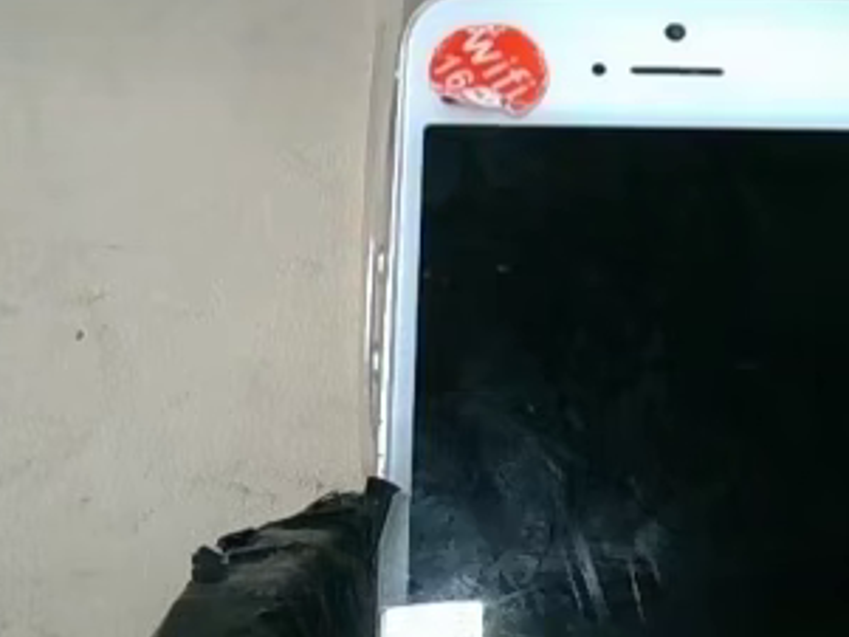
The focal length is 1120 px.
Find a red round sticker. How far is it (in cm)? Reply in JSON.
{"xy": [486, 66], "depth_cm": 11.6}
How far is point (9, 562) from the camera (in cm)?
10.9
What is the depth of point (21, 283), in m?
0.116
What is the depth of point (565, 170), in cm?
11.1
